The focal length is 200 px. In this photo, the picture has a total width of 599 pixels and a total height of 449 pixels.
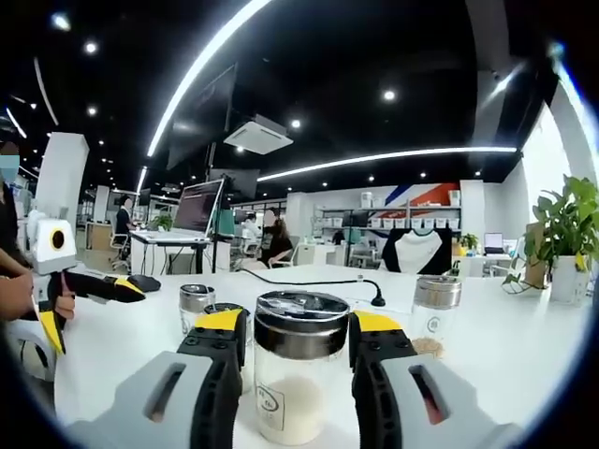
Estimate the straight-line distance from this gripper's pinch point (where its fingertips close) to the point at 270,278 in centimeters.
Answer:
58.9

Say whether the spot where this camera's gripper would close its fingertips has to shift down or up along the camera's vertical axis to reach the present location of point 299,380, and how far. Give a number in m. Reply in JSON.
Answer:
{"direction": "down", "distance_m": 0.026}

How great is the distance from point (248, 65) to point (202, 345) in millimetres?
2871

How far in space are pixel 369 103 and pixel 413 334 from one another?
3.197 m

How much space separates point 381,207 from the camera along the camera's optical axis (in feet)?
15.884

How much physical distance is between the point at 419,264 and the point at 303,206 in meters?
4.817

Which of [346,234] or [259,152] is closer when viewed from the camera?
[259,152]

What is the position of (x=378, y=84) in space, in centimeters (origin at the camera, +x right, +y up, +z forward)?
(110.6, 191.5, 203.7)

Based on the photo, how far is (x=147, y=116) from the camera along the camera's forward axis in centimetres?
249.2

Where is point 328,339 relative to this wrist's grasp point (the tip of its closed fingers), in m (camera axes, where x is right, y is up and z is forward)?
(0.003, 0.001, -0.046)

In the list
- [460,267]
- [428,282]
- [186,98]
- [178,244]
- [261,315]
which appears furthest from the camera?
[186,98]

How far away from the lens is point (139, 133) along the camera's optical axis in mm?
2945

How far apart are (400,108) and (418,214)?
276.5 cm

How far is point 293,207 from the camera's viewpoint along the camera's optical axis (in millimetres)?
5645

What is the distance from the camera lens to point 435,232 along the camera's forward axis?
922 mm

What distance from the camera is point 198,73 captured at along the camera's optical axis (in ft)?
4.799

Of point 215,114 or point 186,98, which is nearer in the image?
point 215,114

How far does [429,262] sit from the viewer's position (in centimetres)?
87.3

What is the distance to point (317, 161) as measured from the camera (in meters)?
4.673

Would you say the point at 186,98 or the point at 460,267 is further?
the point at 186,98

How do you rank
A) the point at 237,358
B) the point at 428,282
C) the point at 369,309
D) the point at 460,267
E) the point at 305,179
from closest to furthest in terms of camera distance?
the point at 237,358 → the point at 428,282 → the point at 369,309 → the point at 460,267 → the point at 305,179

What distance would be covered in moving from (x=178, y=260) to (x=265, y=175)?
3.868m

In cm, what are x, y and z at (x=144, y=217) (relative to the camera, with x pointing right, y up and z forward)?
(-343.8, 15.4, 346.1)

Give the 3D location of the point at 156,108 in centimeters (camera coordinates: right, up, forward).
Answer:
(-249.1, 204.2, 236.9)

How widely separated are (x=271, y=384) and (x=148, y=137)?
4973 mm

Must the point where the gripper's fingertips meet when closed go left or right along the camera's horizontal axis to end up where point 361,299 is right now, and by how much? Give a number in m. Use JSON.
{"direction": "right", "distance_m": 0.160}

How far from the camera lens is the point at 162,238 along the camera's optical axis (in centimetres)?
56.3
